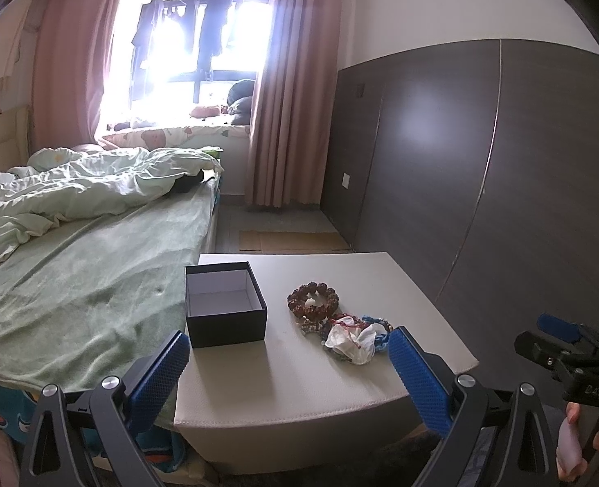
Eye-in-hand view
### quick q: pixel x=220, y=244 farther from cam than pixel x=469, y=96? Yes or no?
Yes

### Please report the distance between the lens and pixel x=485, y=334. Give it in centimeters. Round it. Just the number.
60

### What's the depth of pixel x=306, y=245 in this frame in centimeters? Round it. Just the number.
156

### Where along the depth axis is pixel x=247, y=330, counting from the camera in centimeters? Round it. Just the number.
31

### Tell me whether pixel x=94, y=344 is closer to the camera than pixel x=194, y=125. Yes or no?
Yes

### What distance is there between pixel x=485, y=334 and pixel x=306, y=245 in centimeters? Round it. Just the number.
114

